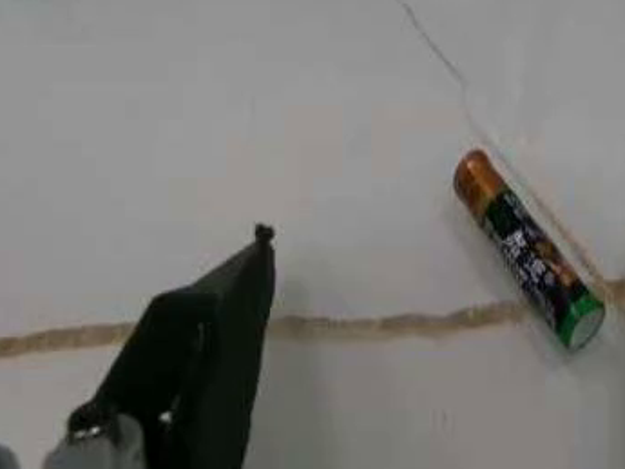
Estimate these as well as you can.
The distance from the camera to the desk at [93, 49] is 189 mm.
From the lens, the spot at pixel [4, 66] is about 191 mm away.
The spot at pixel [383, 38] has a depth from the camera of 174 mm.
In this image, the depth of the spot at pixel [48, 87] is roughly 181 mm.
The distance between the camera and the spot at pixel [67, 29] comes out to 198 mm.
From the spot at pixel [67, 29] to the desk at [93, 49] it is 16 mm.
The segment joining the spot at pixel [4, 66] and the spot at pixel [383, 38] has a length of 114 mm.
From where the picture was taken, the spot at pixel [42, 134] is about 168 mm away.
